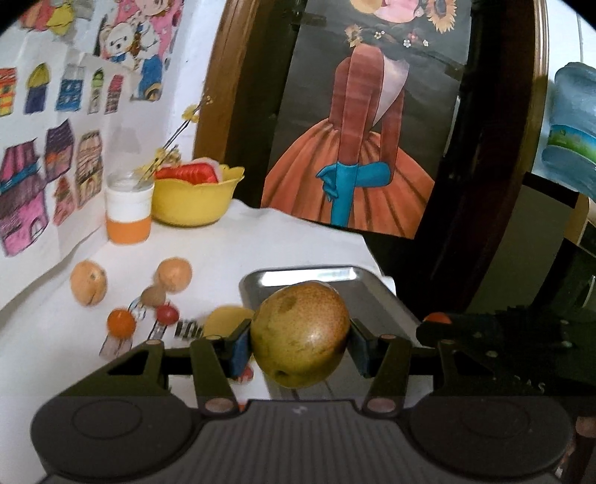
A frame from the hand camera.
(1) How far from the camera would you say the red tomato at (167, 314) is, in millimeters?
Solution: 262 millimeters
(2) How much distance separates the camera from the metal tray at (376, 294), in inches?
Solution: 15.5 inches
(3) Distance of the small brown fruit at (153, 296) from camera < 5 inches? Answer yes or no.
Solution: no
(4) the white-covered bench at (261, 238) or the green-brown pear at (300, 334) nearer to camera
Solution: the green-brown pear
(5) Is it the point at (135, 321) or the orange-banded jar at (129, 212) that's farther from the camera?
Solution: the orange-banded jar at (129, 212)
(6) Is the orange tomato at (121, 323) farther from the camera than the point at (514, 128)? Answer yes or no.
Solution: no
